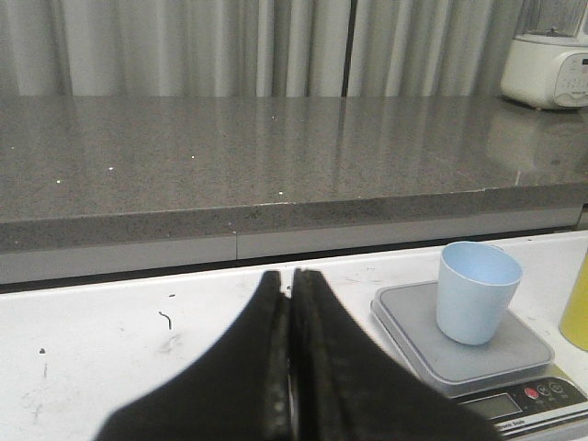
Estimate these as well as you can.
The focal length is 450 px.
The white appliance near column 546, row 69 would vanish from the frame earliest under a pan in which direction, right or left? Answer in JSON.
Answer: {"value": "left"}
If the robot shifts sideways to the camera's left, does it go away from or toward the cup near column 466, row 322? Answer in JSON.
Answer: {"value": "away from"}
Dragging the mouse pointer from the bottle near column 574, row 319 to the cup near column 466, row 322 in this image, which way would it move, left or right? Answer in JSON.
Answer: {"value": "left"}
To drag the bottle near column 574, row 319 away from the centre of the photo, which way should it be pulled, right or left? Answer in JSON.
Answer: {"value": "right"}
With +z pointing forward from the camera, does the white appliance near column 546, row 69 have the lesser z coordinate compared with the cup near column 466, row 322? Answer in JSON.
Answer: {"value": "no"}
